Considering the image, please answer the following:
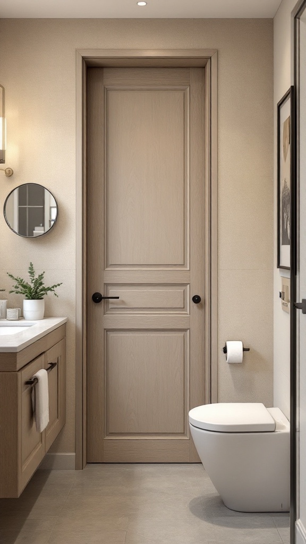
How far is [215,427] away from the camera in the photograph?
234 cm

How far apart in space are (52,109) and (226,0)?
112 cm

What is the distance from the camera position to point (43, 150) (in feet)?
9.70

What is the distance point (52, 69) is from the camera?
9.65ft

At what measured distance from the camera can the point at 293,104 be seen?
6.68 ft

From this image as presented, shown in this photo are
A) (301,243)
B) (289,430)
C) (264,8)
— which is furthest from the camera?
(264,8)

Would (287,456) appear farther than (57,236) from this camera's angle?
No

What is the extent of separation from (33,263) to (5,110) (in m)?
0.89

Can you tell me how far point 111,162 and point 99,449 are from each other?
5.67 feet

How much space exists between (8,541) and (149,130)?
2262 mm

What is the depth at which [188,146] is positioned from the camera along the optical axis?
10.1 feet

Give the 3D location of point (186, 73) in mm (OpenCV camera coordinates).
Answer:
(199, -1193, 3074)

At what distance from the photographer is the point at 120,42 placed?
292 cm

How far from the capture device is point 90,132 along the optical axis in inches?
121

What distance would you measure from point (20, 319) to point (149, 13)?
1.85 meters

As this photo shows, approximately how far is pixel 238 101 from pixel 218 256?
90 centimetres

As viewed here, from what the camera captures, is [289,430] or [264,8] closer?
[289,430]

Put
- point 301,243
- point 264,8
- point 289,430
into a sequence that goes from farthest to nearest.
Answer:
1. point 264,8
2. point 289,430
3. point 301,243

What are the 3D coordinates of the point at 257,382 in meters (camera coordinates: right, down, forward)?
(0.61, 0.64, 2.97)

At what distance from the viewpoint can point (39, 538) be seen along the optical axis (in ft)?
7.24

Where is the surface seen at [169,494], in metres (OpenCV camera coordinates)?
(0.08, 1.15, 2.64)

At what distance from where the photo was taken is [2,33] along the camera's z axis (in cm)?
293

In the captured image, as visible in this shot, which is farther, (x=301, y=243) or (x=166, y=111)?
(x=166, y=111)
